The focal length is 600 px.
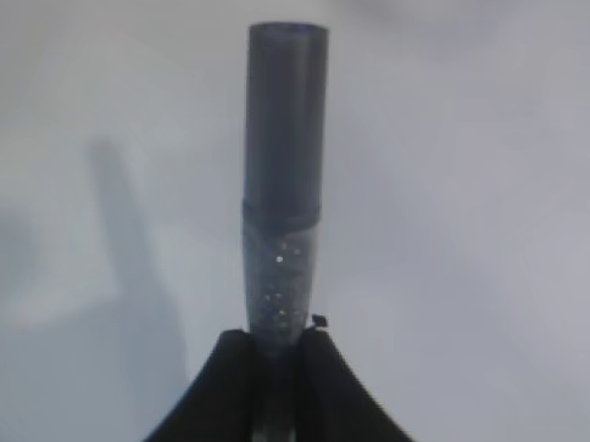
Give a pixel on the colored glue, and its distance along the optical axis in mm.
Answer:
(284,186), 108 mm

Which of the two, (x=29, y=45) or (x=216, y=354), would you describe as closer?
(x=216, y=354)

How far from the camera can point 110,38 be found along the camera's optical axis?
0.774ft

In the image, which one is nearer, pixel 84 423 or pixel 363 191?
pixel 84 423

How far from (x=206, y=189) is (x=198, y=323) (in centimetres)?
5.0

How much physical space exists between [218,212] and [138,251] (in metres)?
0.033

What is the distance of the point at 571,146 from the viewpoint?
10.14 inches

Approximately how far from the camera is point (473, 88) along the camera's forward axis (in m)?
0.258

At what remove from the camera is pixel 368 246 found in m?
0.228

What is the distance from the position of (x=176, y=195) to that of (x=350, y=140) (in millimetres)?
73

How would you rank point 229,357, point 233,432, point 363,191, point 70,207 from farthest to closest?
point 363,191, point 70,207, point 229,357, point 233,432

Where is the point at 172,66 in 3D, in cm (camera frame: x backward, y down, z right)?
(-23.7, -6.2, -4.9)

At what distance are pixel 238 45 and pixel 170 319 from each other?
0.115 metres

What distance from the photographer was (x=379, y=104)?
0.814 feet

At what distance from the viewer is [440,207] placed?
0.783ft

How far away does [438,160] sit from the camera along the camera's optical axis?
245 millimetres

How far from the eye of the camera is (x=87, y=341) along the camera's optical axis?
0.659 ft

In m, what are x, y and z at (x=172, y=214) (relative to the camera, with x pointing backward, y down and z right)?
(-0.219, -0.002, -0.045)
